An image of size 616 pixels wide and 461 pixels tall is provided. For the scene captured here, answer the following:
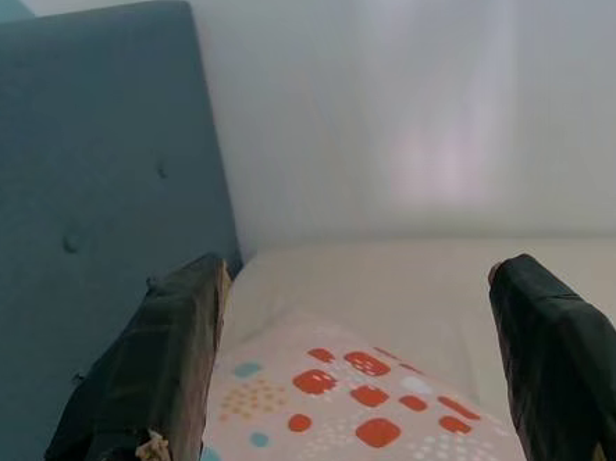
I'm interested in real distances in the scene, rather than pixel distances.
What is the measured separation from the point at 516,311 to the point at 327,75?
85.0 cm

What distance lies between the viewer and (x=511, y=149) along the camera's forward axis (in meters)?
0.91

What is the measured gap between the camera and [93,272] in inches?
23.41

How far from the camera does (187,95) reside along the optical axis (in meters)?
0.84

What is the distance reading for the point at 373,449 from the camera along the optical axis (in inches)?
17.23

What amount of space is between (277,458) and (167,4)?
67.3 centimetres

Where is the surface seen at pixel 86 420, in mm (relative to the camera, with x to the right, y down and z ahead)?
(-26, 22, 66)

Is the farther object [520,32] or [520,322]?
[520,32]

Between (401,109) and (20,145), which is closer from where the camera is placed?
(20,145)

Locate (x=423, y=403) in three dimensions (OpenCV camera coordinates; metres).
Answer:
(0.098, 0.147, 0.488)

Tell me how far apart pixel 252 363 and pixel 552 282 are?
47.9 cm

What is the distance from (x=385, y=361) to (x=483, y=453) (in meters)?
0.14

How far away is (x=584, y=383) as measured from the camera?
70 mm

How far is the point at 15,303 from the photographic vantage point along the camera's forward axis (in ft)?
1.58

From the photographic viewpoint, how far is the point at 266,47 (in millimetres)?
896

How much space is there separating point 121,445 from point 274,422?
16.89 inches

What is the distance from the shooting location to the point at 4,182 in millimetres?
477

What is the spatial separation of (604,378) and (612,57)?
91.1 centimetres

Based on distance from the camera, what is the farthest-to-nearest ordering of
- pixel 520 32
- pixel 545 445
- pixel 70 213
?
1. pixel 520 32
2. pixel 70 213
3. pixel 545 445

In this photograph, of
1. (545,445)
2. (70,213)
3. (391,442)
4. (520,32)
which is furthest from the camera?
(520,32)

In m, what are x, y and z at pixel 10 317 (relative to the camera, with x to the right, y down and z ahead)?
(-0.251, 0.073, 0.475)

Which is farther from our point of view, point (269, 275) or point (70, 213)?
point (269, 275)

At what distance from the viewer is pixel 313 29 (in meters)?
0.88
